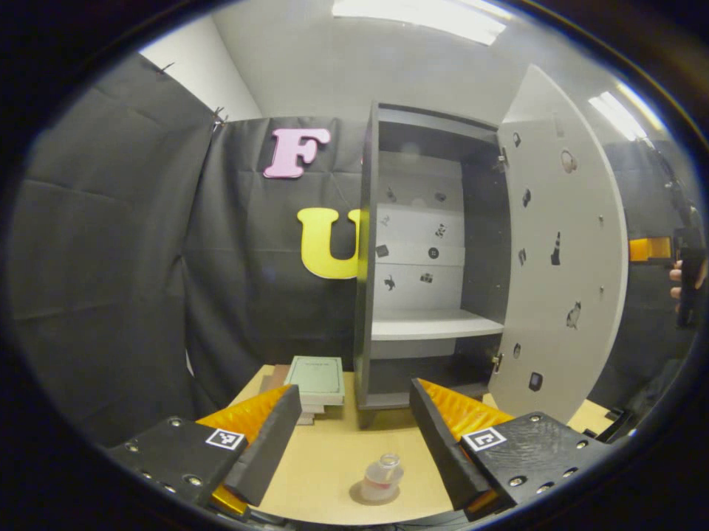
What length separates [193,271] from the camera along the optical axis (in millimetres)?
836

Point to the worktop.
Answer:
[327,473]

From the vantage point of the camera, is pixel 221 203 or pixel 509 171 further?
pixel 221 203

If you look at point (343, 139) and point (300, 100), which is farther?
point (300, 100)

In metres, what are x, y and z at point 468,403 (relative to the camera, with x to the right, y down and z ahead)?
(0.063, 0.086, 0.098)

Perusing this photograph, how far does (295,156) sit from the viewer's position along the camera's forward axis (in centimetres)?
97.4

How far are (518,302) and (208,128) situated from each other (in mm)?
1561

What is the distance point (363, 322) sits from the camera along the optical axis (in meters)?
0.492

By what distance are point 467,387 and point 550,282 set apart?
15.93 inches

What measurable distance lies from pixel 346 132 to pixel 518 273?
3.456 feet

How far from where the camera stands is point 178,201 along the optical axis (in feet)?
2.500

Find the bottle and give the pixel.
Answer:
(380, 480)

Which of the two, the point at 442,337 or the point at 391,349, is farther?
the point at 391,349

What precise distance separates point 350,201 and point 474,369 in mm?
874

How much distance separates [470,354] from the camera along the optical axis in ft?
2.161

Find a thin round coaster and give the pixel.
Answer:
(357, 498)

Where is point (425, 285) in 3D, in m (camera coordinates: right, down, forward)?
(0.247, 0.077, 0.787)

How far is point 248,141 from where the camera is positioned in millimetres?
944

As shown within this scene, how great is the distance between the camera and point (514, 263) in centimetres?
49.4

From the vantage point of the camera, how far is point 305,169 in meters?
0.977
